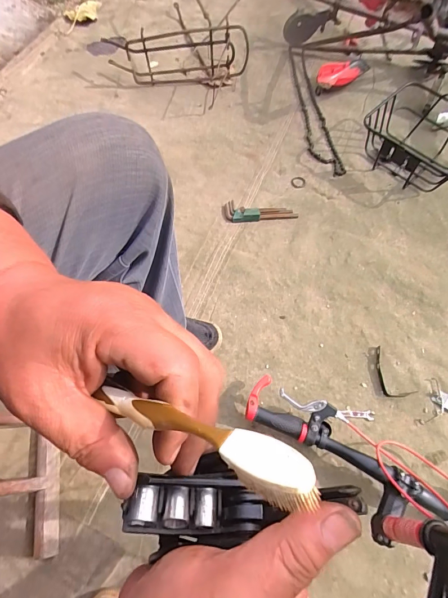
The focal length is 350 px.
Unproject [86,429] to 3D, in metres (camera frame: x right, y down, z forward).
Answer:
(-0.062, 0.059, 0.160)

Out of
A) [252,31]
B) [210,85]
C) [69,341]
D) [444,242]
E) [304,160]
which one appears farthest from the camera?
[252,31]

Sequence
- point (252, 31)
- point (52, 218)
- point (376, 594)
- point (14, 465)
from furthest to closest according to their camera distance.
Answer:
point (252, 31) > point (14, 465) > point (376, 594) > point (52, 218)

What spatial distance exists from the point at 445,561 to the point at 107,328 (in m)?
0.499

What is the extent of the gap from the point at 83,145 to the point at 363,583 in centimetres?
74.4

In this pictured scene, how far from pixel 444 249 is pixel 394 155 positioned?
0.245 metres

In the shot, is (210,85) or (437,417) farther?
(210,85)

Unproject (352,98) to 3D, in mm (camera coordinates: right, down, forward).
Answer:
(355, -553, 977)

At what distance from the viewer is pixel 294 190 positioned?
89.6 centimetres

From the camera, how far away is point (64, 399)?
0.526 ft

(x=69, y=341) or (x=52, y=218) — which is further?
(x=52, y=218)

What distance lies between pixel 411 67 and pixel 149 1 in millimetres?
880

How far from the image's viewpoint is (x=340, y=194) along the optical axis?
2.875ft

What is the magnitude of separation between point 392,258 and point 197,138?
1.959 ft

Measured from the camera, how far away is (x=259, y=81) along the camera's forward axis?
3.350 feet

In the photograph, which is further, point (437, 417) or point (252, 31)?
point (252, 31)

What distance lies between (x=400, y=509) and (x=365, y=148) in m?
0.818

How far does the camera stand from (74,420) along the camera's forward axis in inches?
6.30

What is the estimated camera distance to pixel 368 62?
1006mm

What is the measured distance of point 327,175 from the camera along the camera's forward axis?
0.900 meters

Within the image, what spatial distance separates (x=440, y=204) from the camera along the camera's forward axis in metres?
0.861

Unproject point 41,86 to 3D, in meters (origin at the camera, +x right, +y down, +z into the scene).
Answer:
(-0.547, -0.635, 1.060)

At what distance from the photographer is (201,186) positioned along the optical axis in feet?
2.930
